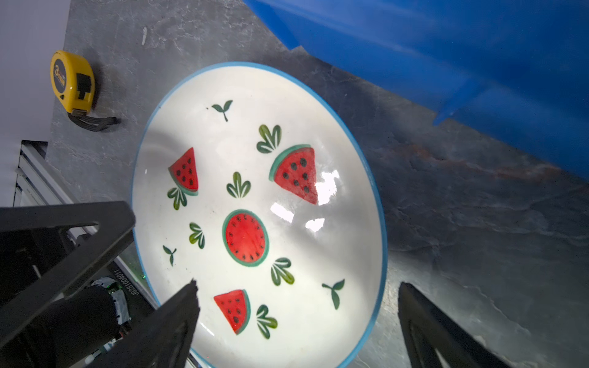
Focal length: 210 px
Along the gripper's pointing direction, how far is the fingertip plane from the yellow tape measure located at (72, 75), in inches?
7.7 in
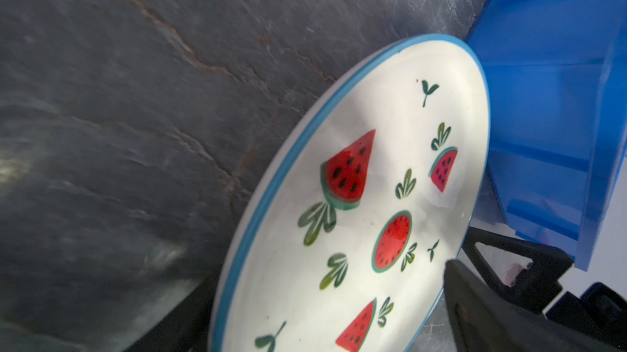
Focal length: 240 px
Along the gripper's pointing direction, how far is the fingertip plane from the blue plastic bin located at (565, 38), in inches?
3.4 in
